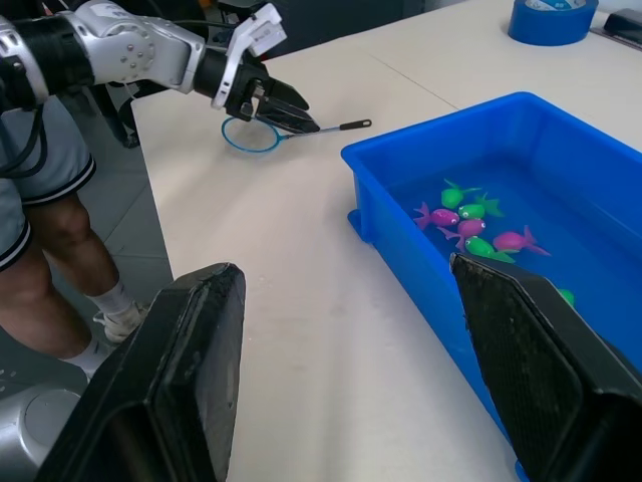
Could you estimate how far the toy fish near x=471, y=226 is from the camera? roughly 32cm
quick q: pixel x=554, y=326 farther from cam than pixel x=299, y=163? no
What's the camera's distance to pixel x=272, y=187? roughly 44cm
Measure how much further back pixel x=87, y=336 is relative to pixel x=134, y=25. roughly 58cm
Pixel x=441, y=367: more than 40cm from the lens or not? no
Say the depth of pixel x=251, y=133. roughly 52cm
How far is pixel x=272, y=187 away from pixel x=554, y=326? roughly 39cm
